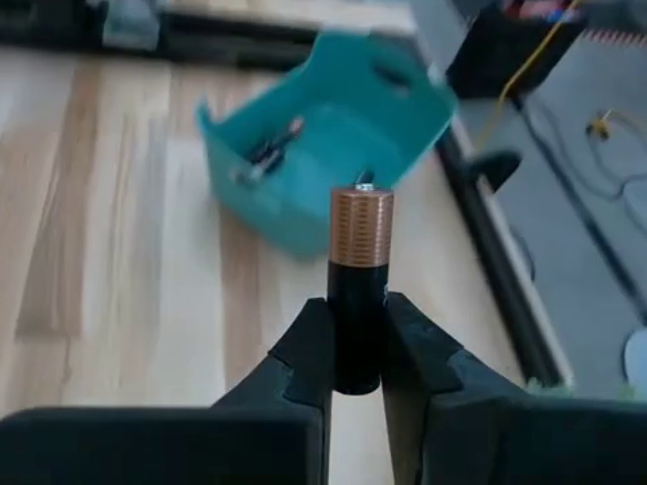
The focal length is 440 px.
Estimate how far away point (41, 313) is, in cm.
28.8
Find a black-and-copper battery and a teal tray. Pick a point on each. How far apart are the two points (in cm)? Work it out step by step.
Black-and-copper battery: at (361, 209), depth ≈ 10.3 cm
Teal tray: at (370, 105), depth ≈ 43.4 cm
Gap in the image plane ≈ 14.1 cm
Depth gap = 43.4 − 10.3 = 33.1 cm
Straight-line distance = √(gap in the image plane² + depth gap²) = √(14.1² + 33.1²) = 36.0 cm
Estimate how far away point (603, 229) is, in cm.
174.8
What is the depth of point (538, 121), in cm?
206.4
